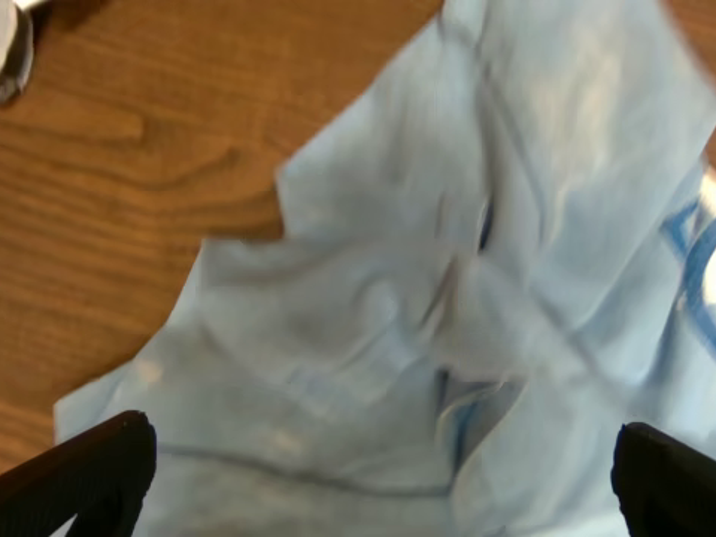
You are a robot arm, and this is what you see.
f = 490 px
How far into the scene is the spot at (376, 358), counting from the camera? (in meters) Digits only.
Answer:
0.187
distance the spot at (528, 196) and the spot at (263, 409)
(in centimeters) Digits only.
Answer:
13.2
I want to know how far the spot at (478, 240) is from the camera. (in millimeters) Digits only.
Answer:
185
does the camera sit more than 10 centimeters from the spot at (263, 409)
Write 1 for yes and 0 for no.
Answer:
1
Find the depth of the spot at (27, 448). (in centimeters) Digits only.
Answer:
19.7
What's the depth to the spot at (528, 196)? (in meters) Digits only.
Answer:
0.183
